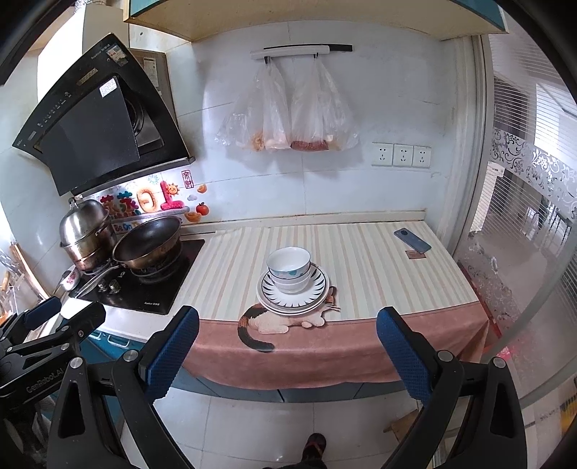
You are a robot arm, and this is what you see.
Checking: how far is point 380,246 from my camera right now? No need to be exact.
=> The camera is 0.78m from point 380,246.
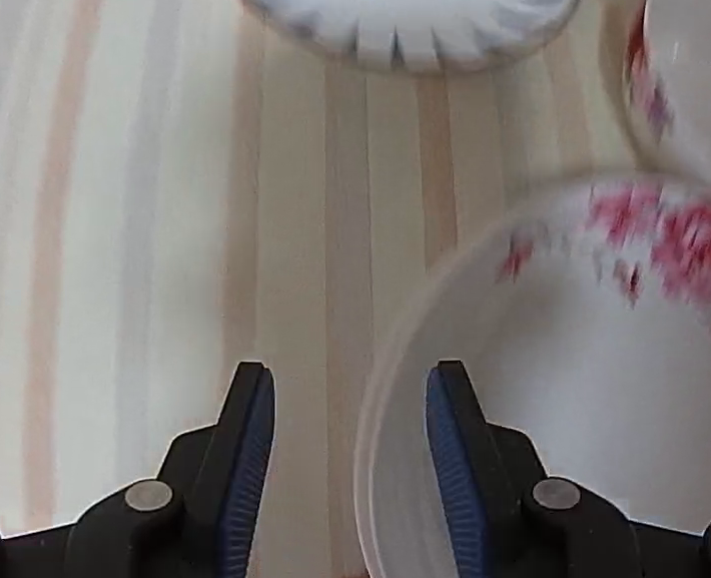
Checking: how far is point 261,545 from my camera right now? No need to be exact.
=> The camera is 0.21m from point 261,545.
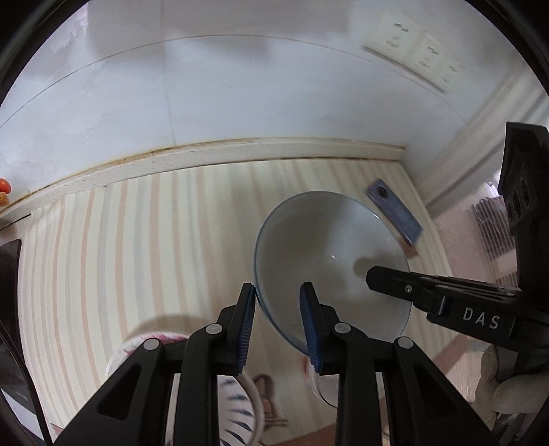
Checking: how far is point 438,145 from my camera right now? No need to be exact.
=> The camera is 0.43m from point 438,145.
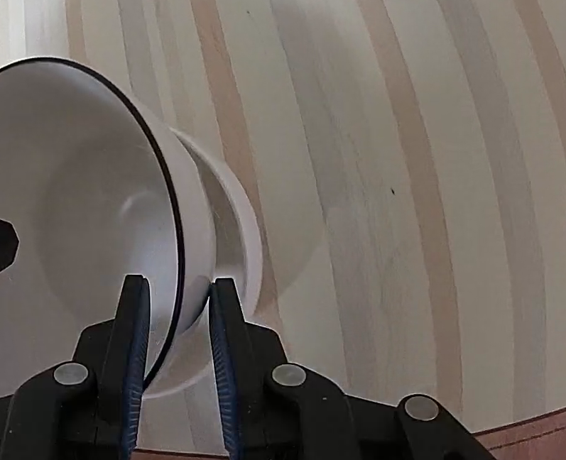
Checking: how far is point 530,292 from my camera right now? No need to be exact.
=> The camera is 0.17m from point 530,292.
